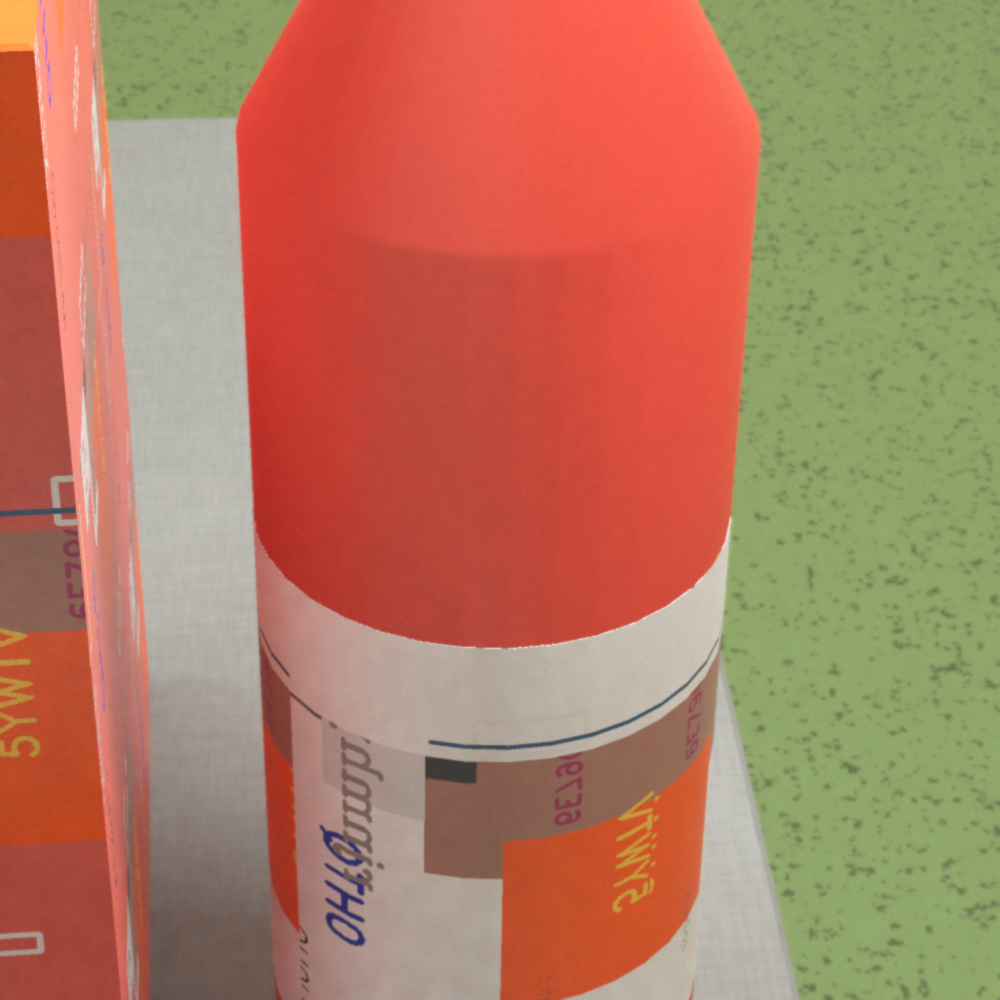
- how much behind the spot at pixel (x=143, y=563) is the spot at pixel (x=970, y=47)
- Around 189.4 cm deeper.
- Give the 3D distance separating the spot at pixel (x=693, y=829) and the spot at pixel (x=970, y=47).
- Around 221.6 cm, point to point.
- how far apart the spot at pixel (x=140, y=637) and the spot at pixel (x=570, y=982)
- It comes to 18.3 cm.
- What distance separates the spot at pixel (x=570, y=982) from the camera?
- Estimated at 51.3 cm.
